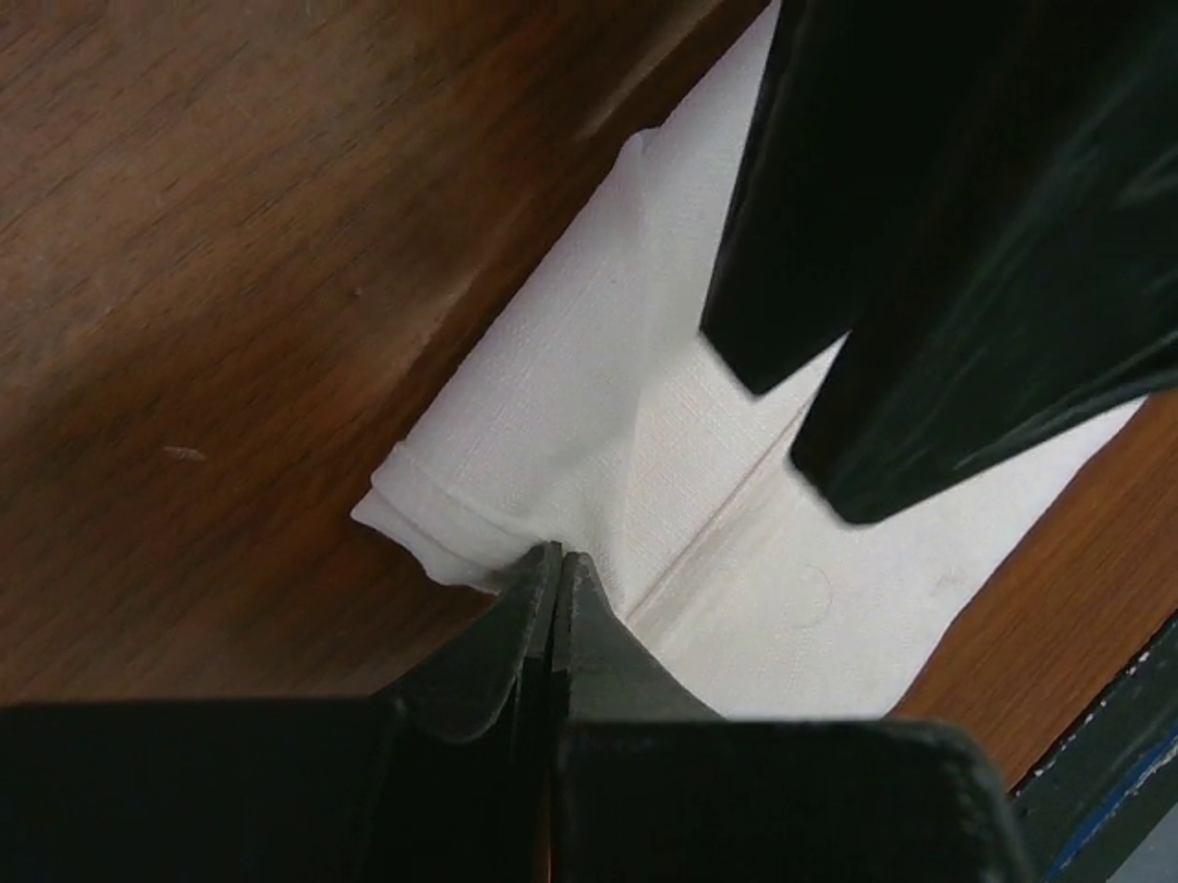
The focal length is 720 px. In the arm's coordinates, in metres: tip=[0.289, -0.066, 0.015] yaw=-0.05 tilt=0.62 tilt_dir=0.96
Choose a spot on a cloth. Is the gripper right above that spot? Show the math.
Cloth: pixel (591, 427)
Spot straight below the gripper: (547, 547)
Offset right in the picture ≈ 0.007 m
Offset up in the picture ≈ 0.028 m
Picture right, in the arm's axes = (cos(yaw), sin(yaw)) = (cos(-0.05), sin(-0.05)) = (0.999, -0.050)
Picture up, in the arm's axes = (-sin(yaw), cos(yaw)) = (0.050, 0.999)
Move = offset right × picture right + offset up × picture up = 0.007 × (0.999, -0.050) + 0.028 × (0.050, 0.999) = (0.008, 0.028) m
Goal = tip + move = (0.289, -0.066) + (0.008, 0.028) = (0.297, -0.038) m
Length of the move = √(0.008² + 0.028²) = 0.029 m
Lined up (within 0.02 m)? 0.029 ≥ 0.02, so no
